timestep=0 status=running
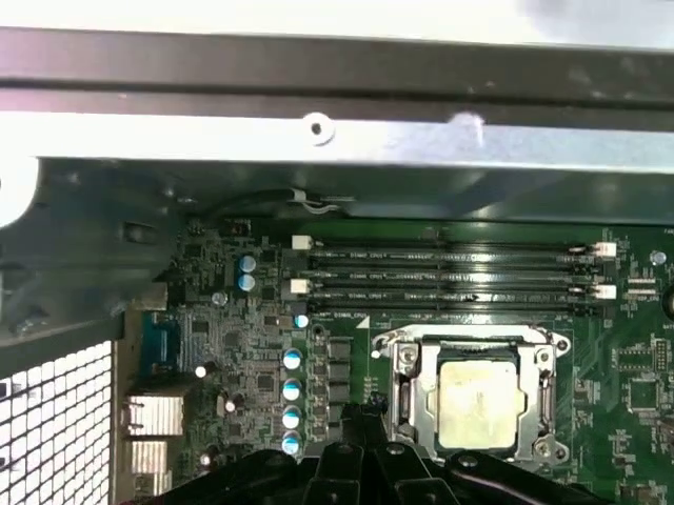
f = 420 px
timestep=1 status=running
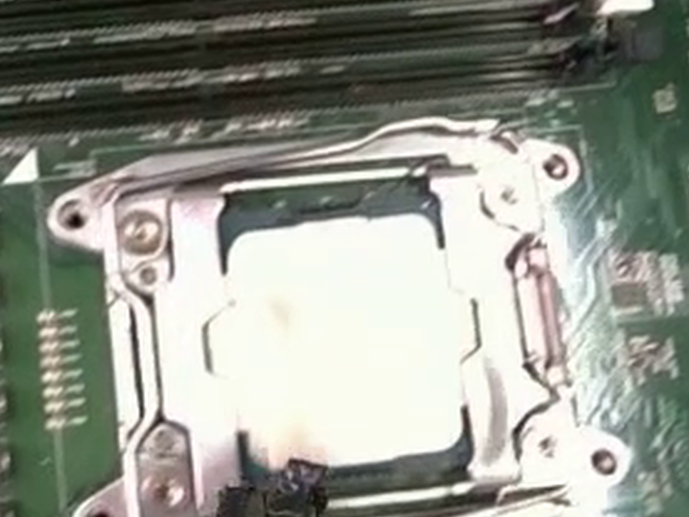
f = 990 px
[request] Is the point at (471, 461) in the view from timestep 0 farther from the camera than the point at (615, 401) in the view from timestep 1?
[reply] No
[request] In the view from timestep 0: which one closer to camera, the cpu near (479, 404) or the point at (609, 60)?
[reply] The point at (609, 60)
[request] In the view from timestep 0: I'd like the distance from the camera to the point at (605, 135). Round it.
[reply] 7 cm
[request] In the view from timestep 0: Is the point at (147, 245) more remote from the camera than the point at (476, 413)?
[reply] No
